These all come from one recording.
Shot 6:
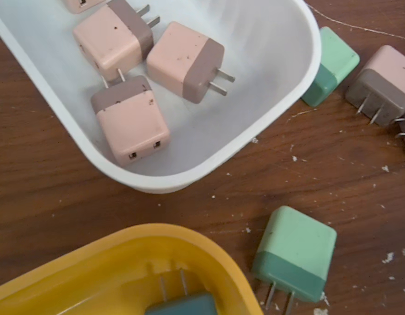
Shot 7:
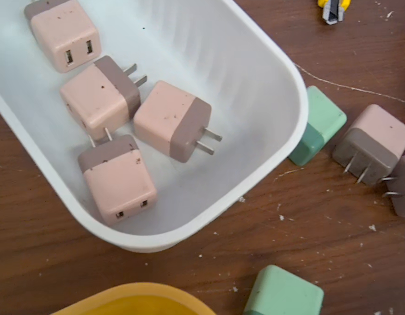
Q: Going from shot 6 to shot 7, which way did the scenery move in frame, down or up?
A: Down
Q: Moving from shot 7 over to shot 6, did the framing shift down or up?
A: Down
